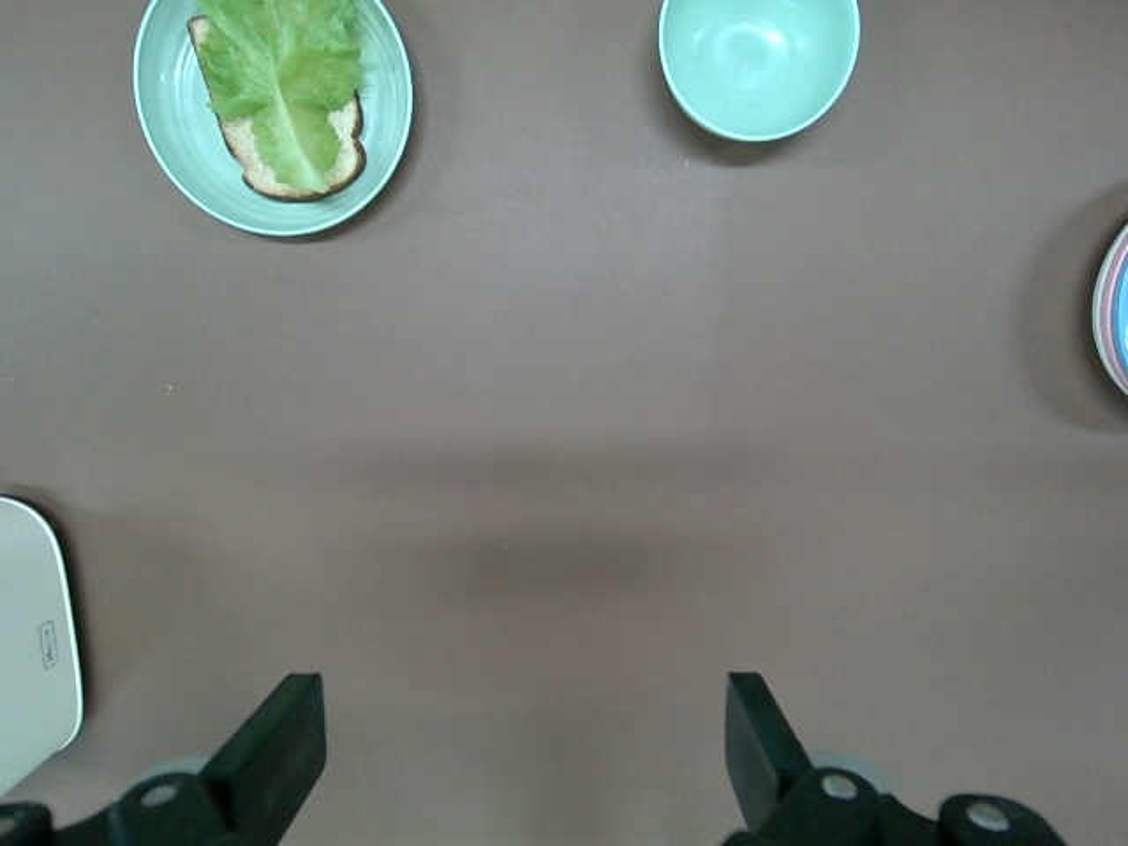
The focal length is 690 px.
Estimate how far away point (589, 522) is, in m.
0.566
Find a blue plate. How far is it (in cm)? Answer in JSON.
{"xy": [178, 122], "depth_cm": 49.9}
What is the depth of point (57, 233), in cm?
52.7
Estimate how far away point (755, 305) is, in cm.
53.5
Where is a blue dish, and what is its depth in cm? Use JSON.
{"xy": [758, 69], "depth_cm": 49.6}
